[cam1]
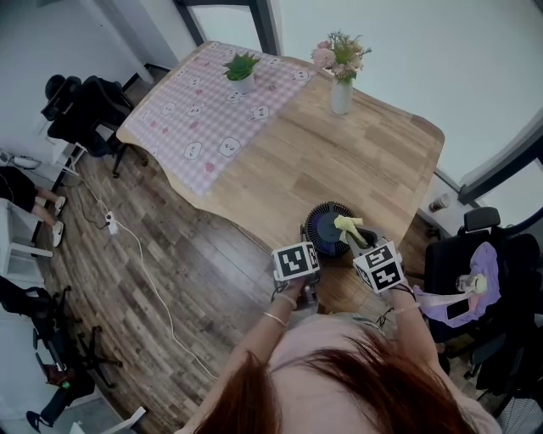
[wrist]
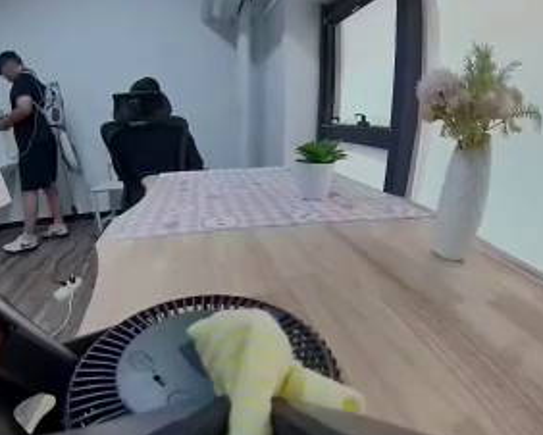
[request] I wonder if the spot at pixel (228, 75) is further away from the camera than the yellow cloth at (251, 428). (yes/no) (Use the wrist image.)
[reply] yes
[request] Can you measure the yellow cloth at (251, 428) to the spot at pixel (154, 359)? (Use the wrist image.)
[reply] 0.06 m
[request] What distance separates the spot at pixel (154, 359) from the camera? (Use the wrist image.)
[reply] 0.13 m
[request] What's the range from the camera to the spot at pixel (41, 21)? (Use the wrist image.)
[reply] 2.26 m
